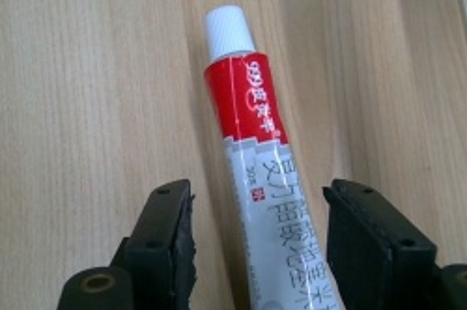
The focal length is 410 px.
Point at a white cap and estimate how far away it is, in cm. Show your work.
Location: (228, 36)
Endpoints: (207, 36), (247, 26)
Apparent size = sqrt((247 - 207)^2 + (36 - 26)^2) = 41 px
Actual size: about 1.3 cm
Depth = focal length * actual size / apparent size = 410 * 1.3 / 41 = 13.0 cm
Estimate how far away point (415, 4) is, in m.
0.150
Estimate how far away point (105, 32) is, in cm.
14.3
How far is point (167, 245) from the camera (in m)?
0.071
